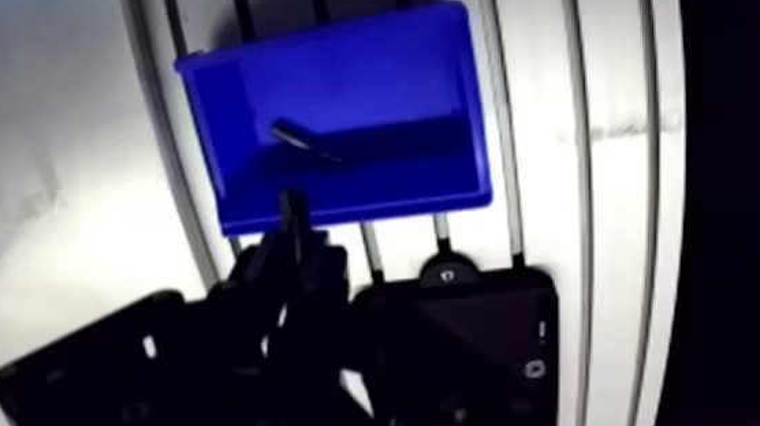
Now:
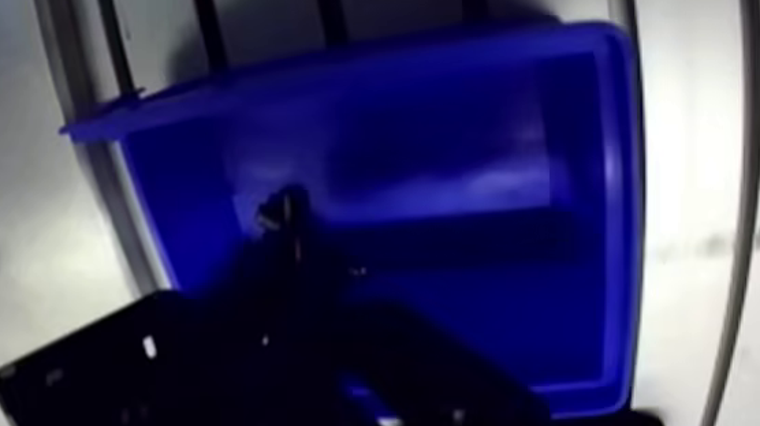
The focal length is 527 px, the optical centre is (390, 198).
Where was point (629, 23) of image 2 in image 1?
[492, 8]
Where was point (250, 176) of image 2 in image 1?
[267, 106]
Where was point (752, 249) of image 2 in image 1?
[590, 141]
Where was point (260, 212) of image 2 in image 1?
[274, 126]
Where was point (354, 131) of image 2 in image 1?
[333, 74]
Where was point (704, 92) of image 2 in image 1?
[542, 43]
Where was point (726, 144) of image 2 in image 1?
[560, 74]
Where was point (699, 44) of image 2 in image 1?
[536, 16]
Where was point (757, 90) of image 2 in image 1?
[580, 42]
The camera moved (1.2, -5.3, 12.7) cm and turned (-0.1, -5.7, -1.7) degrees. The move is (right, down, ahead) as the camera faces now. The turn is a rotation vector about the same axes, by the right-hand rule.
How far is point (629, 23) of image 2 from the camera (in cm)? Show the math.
Same point in image 1: (492, 8)
Lens distortion: too large to triangulate
Estimated depth ~ 16.1 cm
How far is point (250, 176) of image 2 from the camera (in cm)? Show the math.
Same point in image 1: (267, 106)
Lens distortion: small
Without the rotation = (267, 106) rotated by (0.1, 5.7, 1.7) degrees = (324, 104)
Shift in x = 324 - 250 = 74 px
Pixels from centre = 324 - 390 = -66 px
Depth = (focal length * move right - pixels from centre * move ahead) / shift = (527 * 1.2 - (-66) * 12.7) / 74 = (632.4 - (-838.2)) / 74 = 1470.6 / 74 = 19.9 cm
